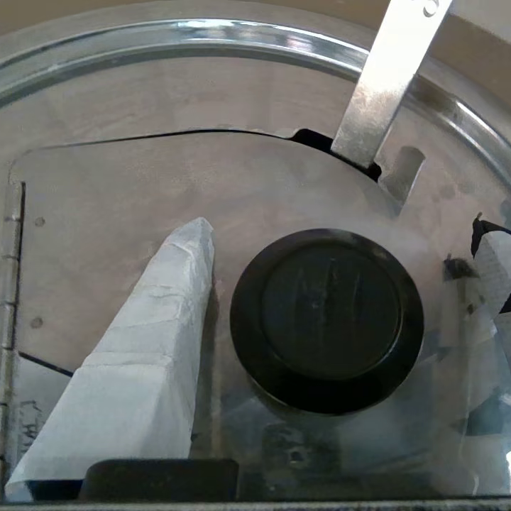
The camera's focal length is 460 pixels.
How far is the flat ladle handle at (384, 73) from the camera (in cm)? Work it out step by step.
Physical size ≈ 1.4 cm
Endpoints: (365, 64), (409, 85)
Apparent size = √((409 - 365)² + (85 - 64)²) = 49 px
Distance = focal length × physical size / apparent size = 460 × 1.4 / 49 = 13.1 cm
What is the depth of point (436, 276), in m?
0.132
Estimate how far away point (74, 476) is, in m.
0.060
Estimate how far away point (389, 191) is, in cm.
14.4
